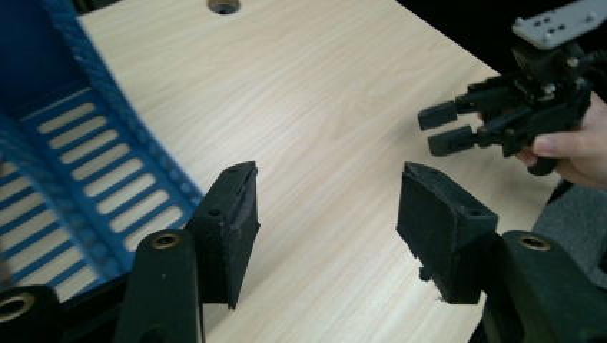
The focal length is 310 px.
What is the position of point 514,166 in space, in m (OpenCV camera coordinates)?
(0.281, -0.006, 0.406)

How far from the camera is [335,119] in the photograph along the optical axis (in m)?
0.398

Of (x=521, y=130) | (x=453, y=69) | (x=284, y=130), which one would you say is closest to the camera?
(x=521, y=130)

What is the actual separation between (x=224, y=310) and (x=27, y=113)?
302mm

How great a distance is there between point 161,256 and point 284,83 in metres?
0.373

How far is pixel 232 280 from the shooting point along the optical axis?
0.077m

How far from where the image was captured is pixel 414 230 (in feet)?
0.309

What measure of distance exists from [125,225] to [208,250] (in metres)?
0.269

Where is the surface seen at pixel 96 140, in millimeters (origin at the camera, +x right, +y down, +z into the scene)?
(-222, -33, 334)

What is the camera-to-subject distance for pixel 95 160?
1.060 feet

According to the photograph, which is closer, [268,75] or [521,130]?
[521,130]

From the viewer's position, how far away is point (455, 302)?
77 millimetres

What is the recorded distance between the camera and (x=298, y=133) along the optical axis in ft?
1.239

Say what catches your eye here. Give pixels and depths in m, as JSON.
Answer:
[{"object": "table", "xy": [351, 123], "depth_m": 0.398}]

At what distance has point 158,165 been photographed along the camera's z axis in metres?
0.328

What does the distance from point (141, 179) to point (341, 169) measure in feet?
0.715

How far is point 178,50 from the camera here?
16.22 inches
